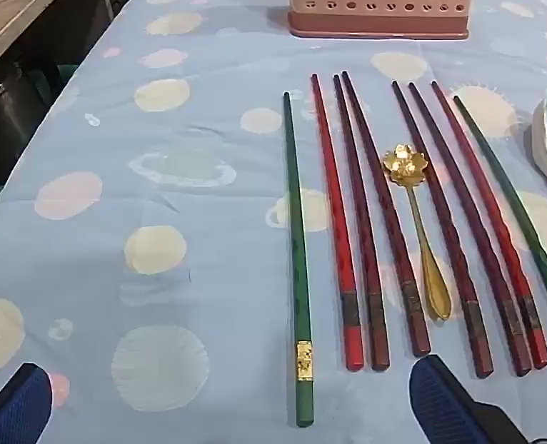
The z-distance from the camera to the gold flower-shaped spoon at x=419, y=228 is 24.6 cm.
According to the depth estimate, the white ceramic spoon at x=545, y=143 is 26.6 cm from the camera.
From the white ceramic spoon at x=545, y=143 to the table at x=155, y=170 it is 27.3 cm.
